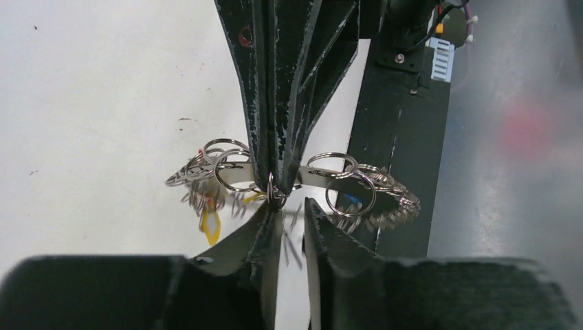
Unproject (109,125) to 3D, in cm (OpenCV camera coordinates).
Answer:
(-26.2, -5.9, 41.7)

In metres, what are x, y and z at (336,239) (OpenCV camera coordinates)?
(0.013, 0.022, 0.092)

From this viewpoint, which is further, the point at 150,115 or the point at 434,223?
the point at 150,115

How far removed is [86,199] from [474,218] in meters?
0.52

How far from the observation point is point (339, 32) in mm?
114

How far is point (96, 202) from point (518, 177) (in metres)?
0.57

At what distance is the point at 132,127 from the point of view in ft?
1.37

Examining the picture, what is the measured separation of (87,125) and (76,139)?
2.5cm

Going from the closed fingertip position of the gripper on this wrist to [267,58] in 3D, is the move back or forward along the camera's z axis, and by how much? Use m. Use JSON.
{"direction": "back", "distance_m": 0.054}

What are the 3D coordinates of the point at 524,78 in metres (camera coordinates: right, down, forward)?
(0.341, -0.133, 0.440)

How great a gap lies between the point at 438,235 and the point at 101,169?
0.46 metres

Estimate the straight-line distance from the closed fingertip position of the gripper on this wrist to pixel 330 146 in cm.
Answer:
26.9

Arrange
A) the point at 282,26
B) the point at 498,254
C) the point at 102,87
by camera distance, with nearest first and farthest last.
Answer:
the point at 282,26
the point at 498,254
the point at 102,87

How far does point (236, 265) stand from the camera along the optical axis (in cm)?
6.9

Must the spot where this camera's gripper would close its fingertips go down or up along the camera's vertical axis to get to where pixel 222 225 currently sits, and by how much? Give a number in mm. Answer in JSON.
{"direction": "down", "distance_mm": 56}

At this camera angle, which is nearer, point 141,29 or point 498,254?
point 498,254

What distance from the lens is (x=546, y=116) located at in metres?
0.43

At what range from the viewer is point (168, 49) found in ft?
1.45

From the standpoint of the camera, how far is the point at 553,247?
384 mm

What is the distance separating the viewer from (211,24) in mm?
452

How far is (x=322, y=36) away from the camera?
0.11m

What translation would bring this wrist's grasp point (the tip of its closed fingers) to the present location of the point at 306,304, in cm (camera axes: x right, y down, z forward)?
(1.5, 15.0, 21.6)

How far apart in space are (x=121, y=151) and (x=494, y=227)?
20.20 inches

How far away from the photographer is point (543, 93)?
435 mm

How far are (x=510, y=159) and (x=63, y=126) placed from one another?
0.63 metres

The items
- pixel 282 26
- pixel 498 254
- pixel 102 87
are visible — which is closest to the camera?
pixel 282 26
